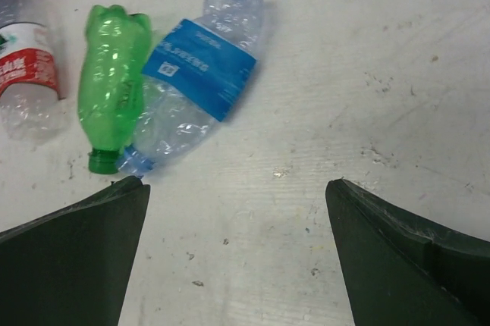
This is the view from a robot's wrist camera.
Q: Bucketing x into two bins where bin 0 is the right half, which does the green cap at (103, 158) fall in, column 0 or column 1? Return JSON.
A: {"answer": "column 1"}
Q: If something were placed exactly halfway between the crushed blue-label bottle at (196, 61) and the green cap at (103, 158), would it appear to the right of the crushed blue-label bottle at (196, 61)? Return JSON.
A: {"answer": "no"}
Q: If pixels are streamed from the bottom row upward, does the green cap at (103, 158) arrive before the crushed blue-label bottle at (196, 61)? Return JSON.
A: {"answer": "yes"}
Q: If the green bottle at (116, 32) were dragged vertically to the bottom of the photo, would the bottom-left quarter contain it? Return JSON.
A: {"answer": "yes"}
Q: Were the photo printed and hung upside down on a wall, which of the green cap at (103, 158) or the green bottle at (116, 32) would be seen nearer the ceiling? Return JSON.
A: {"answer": "the green cap"}
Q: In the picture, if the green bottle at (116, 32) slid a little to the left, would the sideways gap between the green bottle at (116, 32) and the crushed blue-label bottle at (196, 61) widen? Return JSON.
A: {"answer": "yes"}
